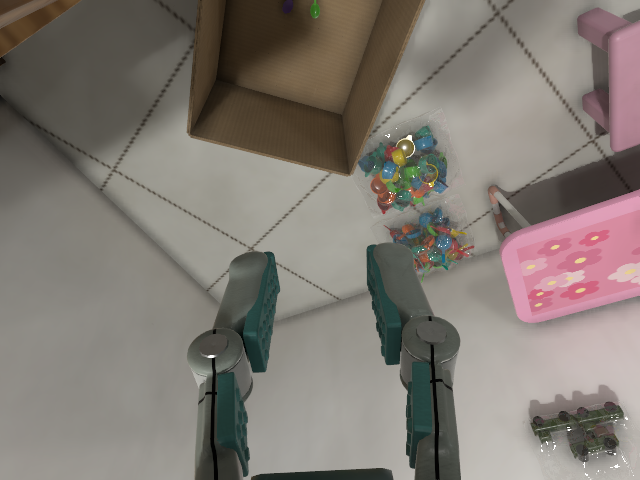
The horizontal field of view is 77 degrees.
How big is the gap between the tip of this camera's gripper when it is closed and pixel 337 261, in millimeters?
1078

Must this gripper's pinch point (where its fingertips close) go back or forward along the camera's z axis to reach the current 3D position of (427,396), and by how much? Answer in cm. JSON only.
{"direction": "back", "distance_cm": 4.0}

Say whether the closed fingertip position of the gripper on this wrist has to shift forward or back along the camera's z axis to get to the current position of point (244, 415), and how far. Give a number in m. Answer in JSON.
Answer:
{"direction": "back", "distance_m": 0.029}

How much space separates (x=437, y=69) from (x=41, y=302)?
0.90 metres

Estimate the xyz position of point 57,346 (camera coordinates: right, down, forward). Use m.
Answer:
(-0.501, 0.203, 0.774)

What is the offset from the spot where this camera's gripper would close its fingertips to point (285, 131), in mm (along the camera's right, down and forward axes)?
(-65, -217, 636)

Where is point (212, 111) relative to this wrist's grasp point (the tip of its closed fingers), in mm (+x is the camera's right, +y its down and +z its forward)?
(-194, -246, 610)

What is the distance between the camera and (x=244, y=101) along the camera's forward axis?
2.606 ft

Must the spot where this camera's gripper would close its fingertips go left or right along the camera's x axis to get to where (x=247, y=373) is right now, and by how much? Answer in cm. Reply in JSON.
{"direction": "left", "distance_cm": 1.8}

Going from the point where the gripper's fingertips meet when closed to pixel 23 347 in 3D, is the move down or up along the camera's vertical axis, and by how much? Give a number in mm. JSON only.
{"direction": "down", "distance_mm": 176}

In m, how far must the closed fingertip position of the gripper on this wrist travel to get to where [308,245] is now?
1.03

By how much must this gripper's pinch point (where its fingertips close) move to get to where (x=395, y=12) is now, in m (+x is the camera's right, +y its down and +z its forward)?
(0.117, -0.370, 0.514)

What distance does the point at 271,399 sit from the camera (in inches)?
46.28

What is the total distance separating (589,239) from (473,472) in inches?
20.49

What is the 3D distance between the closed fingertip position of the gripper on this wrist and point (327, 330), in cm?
116.5

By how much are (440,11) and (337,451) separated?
984 mm

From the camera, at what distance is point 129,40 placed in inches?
30.77

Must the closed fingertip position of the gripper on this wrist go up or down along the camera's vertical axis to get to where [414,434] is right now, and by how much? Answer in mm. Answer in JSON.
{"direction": "down", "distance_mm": 22}

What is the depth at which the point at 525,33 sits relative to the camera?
78.4 centimetres

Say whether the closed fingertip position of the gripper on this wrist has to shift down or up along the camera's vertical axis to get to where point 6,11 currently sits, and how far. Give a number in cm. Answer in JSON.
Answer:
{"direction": "up", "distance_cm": 13.5}
